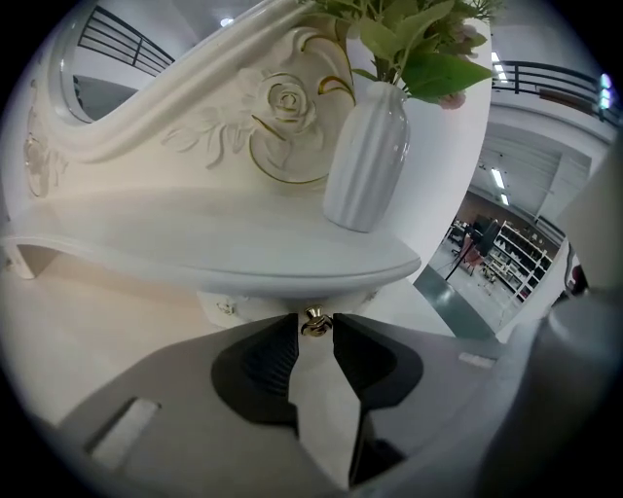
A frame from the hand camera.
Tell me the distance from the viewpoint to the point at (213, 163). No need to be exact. About 12 centimetres.
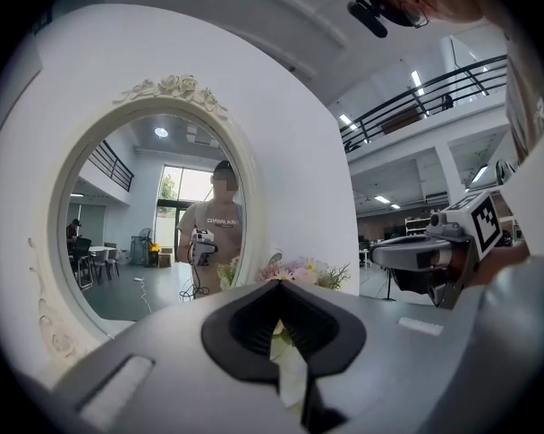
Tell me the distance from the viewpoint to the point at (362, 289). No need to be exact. About 247 centimetres.
